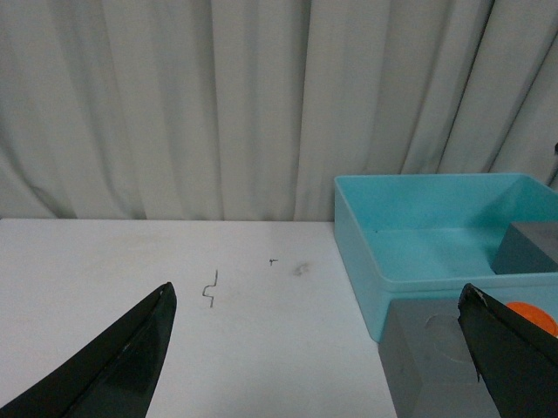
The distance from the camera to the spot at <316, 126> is 19.4in.
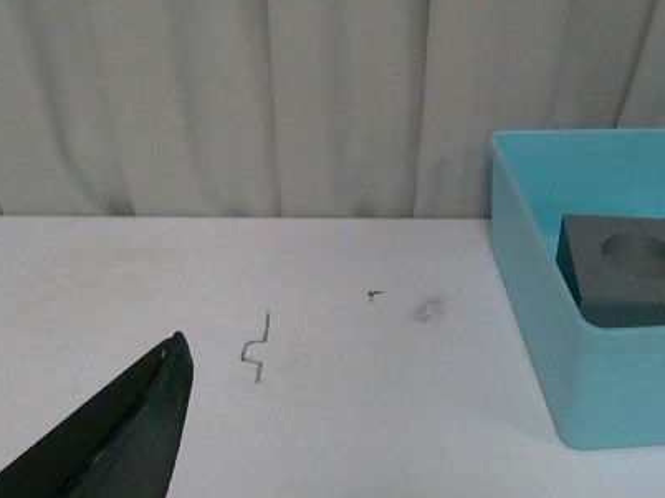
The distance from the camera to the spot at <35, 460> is 3.0in.
